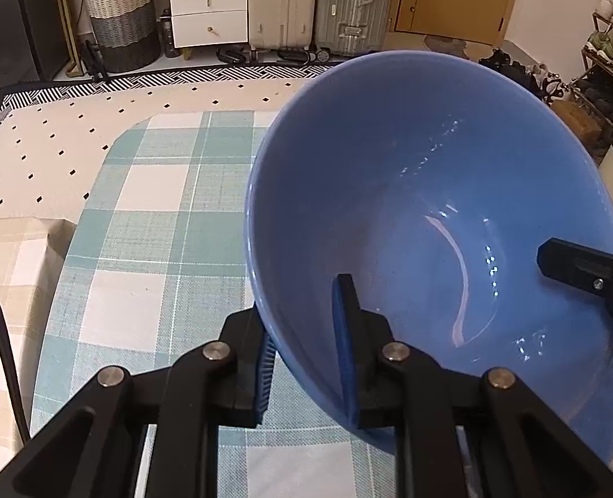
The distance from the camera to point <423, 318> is 180 millimeters.
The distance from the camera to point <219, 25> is 1504 millimeters.
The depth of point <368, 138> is 166 millimeters.
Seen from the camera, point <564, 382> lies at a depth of 125 millimeters.
